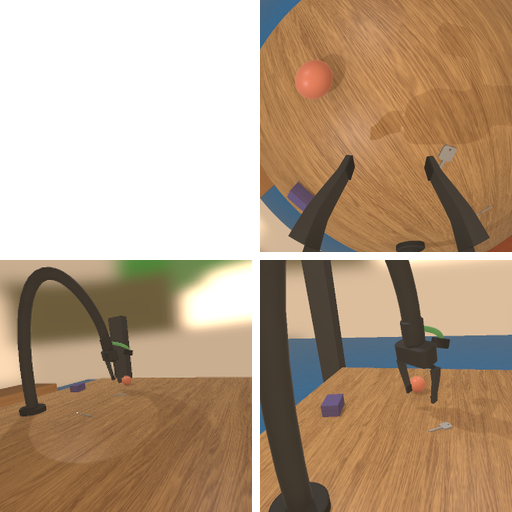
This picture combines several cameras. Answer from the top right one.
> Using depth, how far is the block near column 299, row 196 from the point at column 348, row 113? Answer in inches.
8.3
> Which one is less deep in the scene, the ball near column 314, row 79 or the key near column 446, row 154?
ball
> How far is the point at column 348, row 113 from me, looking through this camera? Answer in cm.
16.0
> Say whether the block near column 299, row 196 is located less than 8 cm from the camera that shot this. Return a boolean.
False
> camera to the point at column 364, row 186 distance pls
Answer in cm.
18.9
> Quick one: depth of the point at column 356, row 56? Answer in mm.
141
